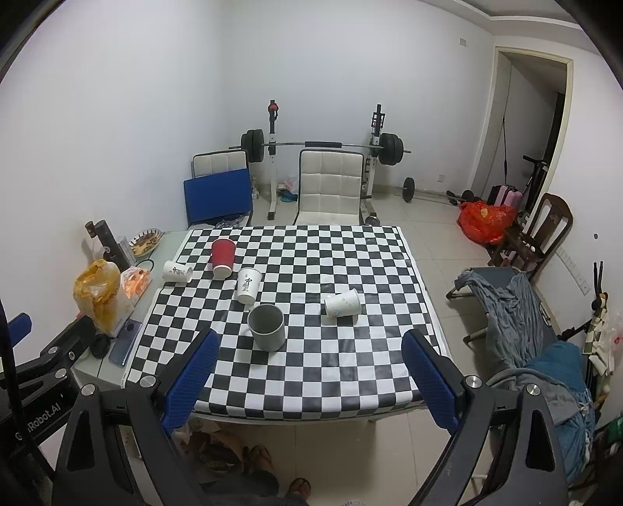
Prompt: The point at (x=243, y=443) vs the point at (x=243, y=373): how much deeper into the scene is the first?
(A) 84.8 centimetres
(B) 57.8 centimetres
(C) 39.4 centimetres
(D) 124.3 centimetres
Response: C

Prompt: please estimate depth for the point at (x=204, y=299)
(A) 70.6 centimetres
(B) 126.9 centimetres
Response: A

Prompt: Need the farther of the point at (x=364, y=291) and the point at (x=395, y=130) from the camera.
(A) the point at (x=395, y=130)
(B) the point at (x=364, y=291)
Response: A

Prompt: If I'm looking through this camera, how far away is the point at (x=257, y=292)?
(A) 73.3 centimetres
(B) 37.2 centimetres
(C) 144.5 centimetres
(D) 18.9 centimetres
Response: A

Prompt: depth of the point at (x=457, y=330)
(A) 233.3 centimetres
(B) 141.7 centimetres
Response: B

